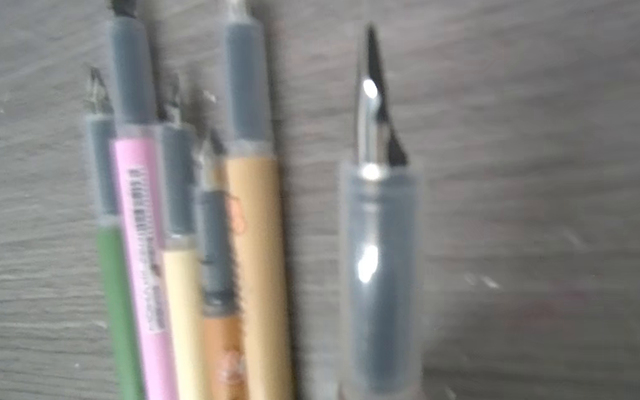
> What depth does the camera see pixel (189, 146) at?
~11.7 centimeters.
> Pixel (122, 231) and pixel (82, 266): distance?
~3.8 centimeters.
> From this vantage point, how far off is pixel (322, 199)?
~10.3 centimeters.
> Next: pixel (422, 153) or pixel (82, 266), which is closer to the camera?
Pixel (422, 153).
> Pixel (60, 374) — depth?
~16.1 centimeters.
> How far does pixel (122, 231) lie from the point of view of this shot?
~12.6 centimeters.
